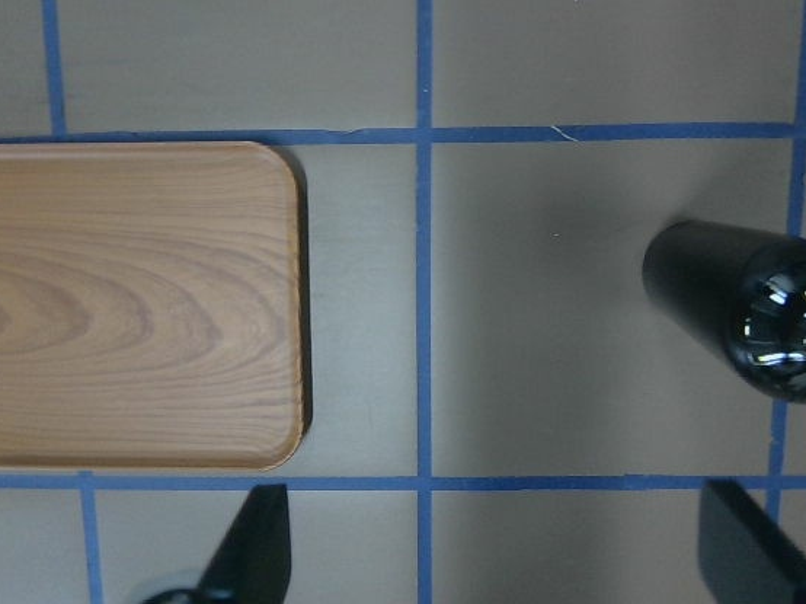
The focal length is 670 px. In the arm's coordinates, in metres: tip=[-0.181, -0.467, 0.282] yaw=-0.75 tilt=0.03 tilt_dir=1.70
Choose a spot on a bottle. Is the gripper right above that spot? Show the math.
Bottle: at (797, 312)
Where the gripper would land: (470, 301)
Error right in the image ≈ 0.134 m
Error up in the image ≈ 0.021 m
Image right, in the arm's axes = (cos(yaw), sin(yaw)) = (cos(-0.75), sin(-0.75)) = (0.732, -0.682)
Image up, in the arm's axes = (-sin(yaw), cos(yaw)) = (0.682, 0.732)
Move = error right · image right + error up · image up = 0.134 · (0.732, -0.682) + 0.021 · (0.682, 0.732) = (0.112, -0.076) m
Goal = tip + move = (-0.181, -0.467) + (0.112, -0.076) = (-0.069, -0.543) m
Distance to move = √(0.112² + (-0.076)²) = 0.135 m
Lined up (within 0.02 m)? 0.135 ≥ 0.02, so no
